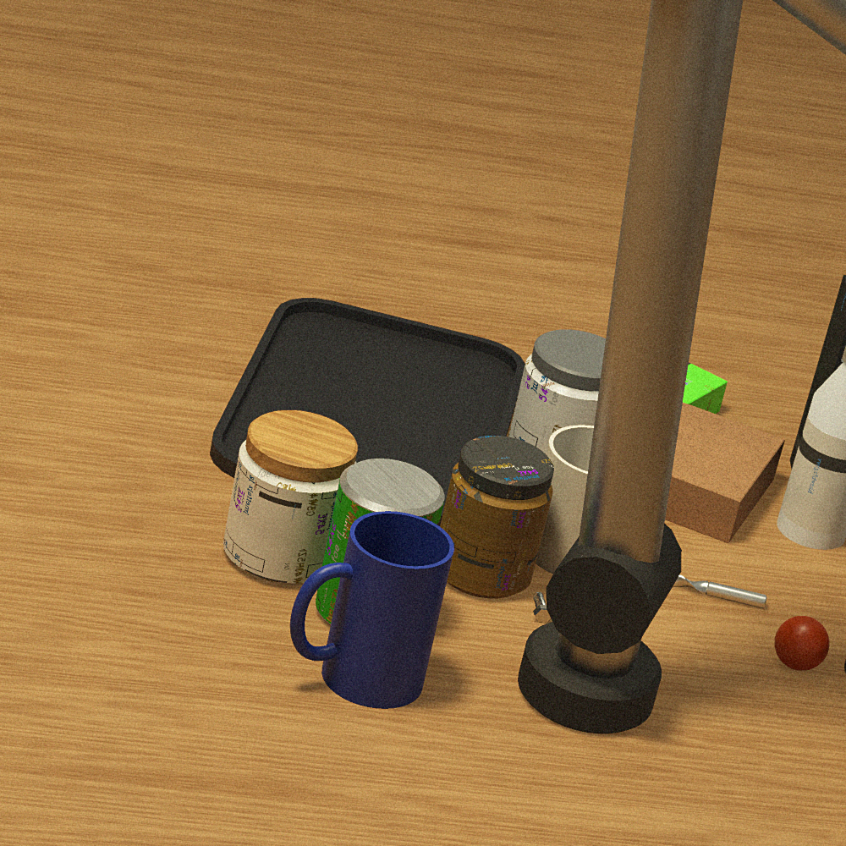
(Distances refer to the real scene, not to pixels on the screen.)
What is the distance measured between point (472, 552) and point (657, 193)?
374mm

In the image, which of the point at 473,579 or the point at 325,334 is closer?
the point at 473,579

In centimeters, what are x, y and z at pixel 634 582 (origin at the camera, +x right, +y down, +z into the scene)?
(14.1, 10.6, 184.3)

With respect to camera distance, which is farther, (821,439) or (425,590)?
(821,439)

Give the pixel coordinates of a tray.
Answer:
(375, 384)

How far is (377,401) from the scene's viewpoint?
7.387ft

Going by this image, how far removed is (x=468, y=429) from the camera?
223.9 cm

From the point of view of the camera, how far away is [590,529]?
1.859 metres

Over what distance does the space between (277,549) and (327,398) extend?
0.960 ft

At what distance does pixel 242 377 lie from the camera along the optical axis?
222.3 cm

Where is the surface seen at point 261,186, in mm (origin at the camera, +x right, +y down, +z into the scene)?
(-150, -219, 2578)

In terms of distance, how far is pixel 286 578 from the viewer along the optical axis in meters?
1.983

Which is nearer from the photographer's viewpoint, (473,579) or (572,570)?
(572,570)

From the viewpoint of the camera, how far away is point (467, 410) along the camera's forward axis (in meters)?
2.266

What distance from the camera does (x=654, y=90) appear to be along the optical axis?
1715 millimetres

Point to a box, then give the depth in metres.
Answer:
(719, 472), 2.178 metres

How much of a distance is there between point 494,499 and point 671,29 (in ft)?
1.403

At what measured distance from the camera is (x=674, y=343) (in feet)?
5.864

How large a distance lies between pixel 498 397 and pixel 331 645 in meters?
0.470
